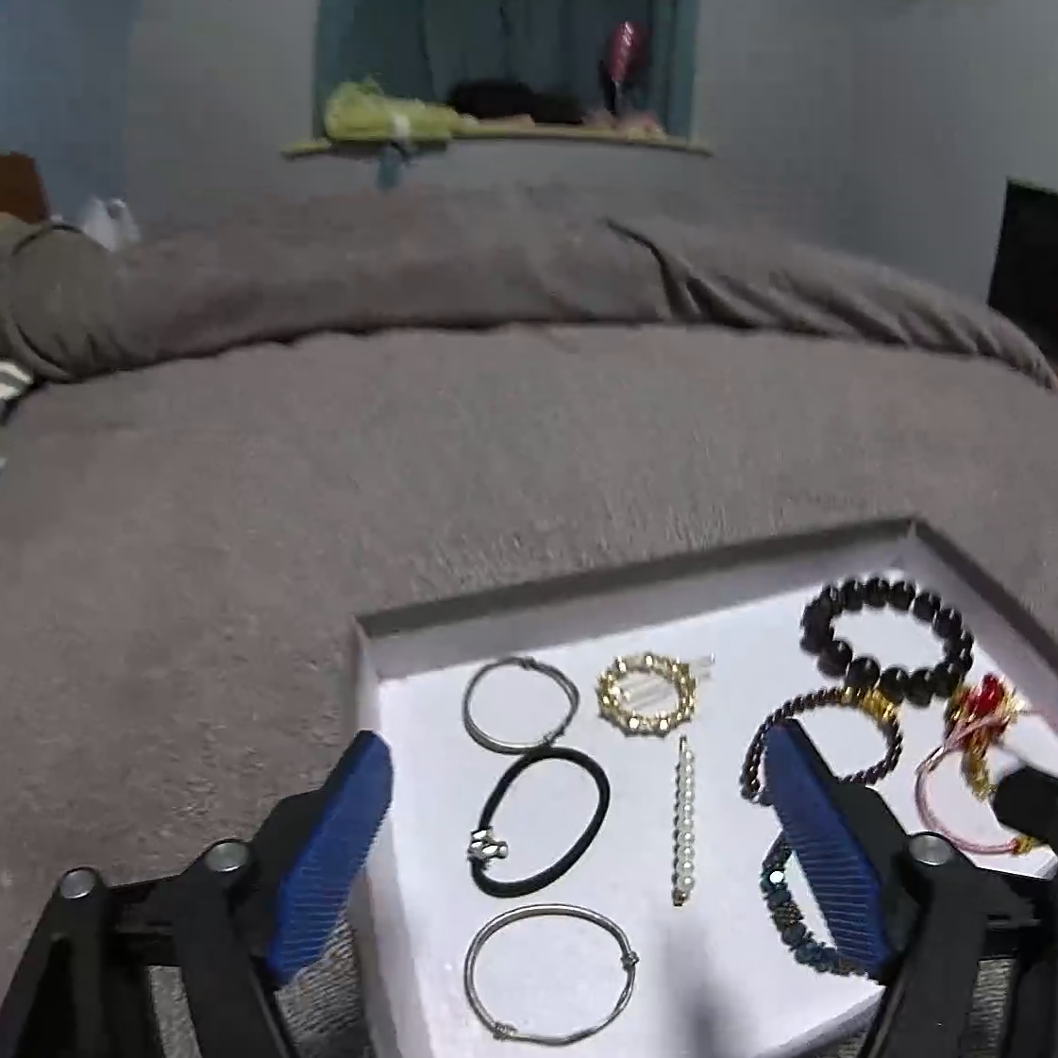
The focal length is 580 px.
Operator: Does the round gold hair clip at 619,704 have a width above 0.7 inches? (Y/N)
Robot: Y
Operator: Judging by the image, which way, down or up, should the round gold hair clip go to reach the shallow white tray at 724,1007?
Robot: down
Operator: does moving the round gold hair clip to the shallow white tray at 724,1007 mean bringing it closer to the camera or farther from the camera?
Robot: closer
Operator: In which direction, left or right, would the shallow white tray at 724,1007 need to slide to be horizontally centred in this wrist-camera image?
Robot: left
